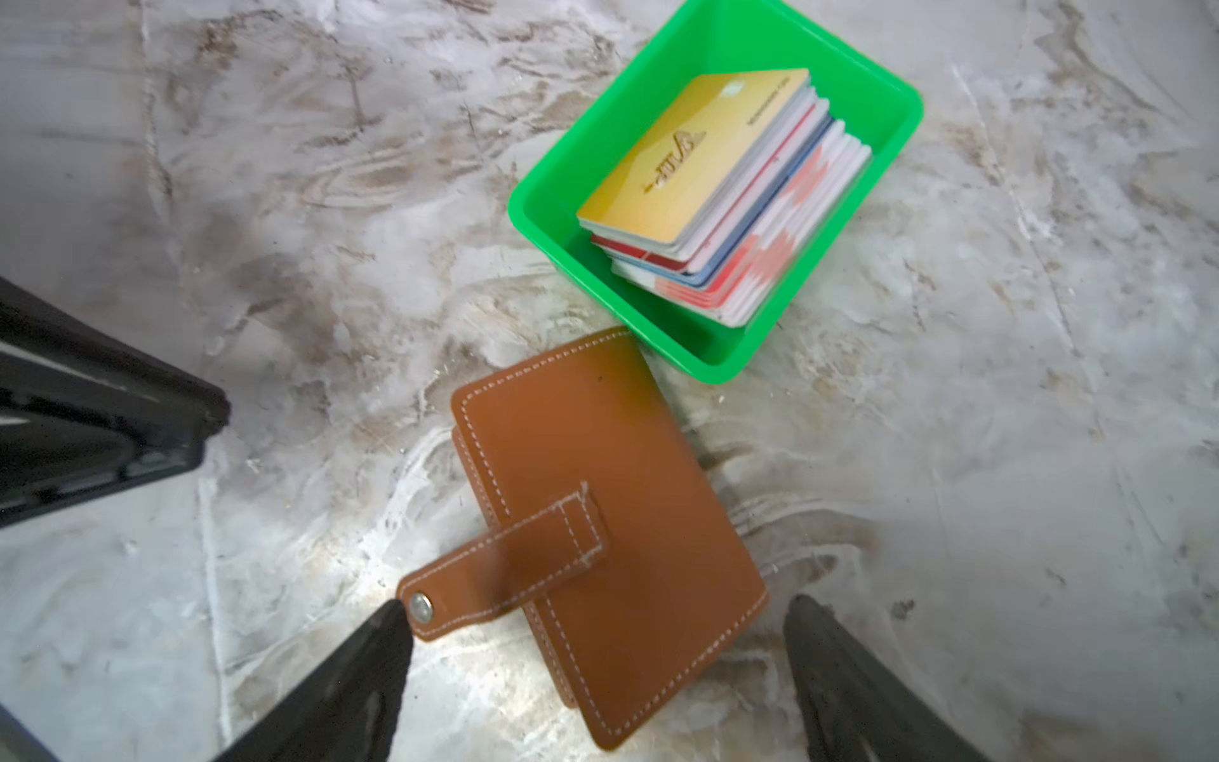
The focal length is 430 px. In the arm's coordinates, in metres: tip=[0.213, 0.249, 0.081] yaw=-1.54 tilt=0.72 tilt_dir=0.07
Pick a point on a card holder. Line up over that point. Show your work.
Card holder: at (611, 546)
Where the gripper would land: (607, 593)
Error right in the picture ≈ 0.001 m
Error up in the picture ≈ 0.012 m
Picture right, in the arm's axes = (cos(yaw), sin(yaw)) = (cos(-1.54), sin(-1.54)) = (0.031, -1.000)
Picture up, in the arm's axes = (-sin(yaw), cos(yaw)) = (1.000, 0.031)
Move = error right * picture right + error up * picture up = 0.001 * (0.031, -1.000) + 0.012 * (1.000, 0.031) = (0.012, -0.001) m
Goal = tip + move = (0.213, 0.249) + (0.012, -0.001) = (0.225, 0.248) m
Distance to move = sqrt(0.012^2 + (-0.001)^2) = 0.012 m
Lined up before the move (within 0.02 m)? 0.012 < 0.02, so yes
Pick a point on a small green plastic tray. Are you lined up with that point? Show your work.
Small green plastic tray: at (721, 35)
Where the gripper would land: (607, 593)
Error right in the picture ≈ 0.048 m
Error up in the picture ≈ 0.200 m
Picture right, in the arm's axes = (cos(yaw), sin(yaw)) = (cos(-1.54), sin(-1.54)) = (0.031, -1.000)
Picture up, in the arm's axes = (-sin(yaw), cos(yaw)) = (1.000, 0.031)
Move = error right * picture right + error up * picture up = 0.048 * (0.031, -1.000) + 0.200 * (1.000, 0.031) = (0.201, -0.042) m
Goal = tip + move = (0.213, 0.249) + (0.201, -0.042) = (0.414, 0.207) m
Distance to move = sqrt(0.201^2 + (-0.042)^2) = 0.205 m
Lined up (within 0.02 m)? 0.205 >= 0.02, so no
